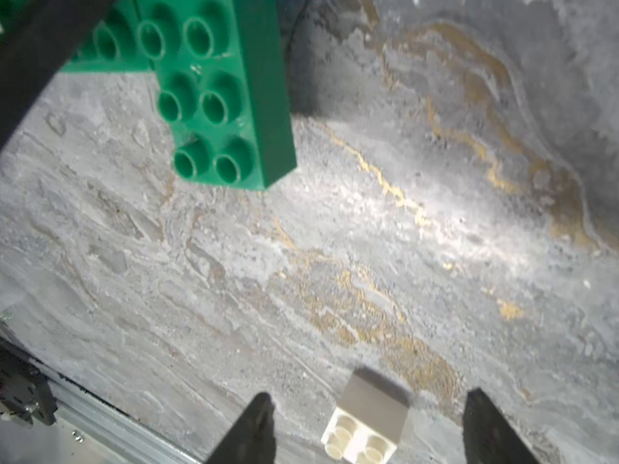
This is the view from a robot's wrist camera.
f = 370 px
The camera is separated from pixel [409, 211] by 133 millimeters.
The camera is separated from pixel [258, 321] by 208 millimeters.
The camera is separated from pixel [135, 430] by 363 millimeters.
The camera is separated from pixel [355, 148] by 133 millimeters.
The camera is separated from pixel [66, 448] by 473 millimeters.
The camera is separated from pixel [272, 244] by 176 millimeters.
